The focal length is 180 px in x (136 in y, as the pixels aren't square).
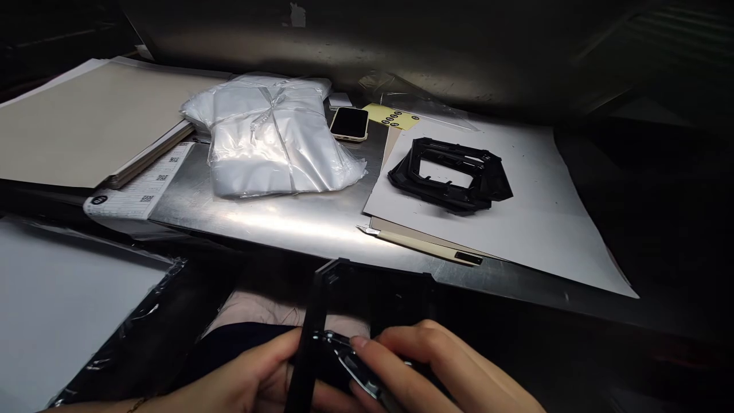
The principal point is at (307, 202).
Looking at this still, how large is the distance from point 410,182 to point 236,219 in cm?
25.7

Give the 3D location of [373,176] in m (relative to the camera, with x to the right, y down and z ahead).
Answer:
(0.113, -0.059, 0.310)

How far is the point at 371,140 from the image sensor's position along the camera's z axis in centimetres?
37.3

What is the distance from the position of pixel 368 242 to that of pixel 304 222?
9.1cm

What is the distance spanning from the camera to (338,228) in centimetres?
24.6

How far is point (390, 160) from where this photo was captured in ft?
1.10

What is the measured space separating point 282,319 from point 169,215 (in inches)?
15.36

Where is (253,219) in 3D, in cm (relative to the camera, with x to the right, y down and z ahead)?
(-7.3, 3.1, 24.9)

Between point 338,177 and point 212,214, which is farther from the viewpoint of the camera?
point 338,177

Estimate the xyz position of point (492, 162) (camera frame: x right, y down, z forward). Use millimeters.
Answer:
(303, -87, 295)

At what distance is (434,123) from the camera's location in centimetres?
41.5

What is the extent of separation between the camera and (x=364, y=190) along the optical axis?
289 mm

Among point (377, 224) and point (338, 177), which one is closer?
point (377, 224)

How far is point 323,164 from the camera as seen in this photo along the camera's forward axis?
0.943 ft

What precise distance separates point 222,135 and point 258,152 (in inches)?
2.90

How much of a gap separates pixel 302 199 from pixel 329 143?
0.14m

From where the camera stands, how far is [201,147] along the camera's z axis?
33.6 centimetres

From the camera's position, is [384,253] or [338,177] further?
[338,177]

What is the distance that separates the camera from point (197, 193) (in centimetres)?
27.2

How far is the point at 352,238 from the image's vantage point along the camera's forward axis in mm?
238

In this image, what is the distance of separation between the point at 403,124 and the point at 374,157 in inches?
6.60
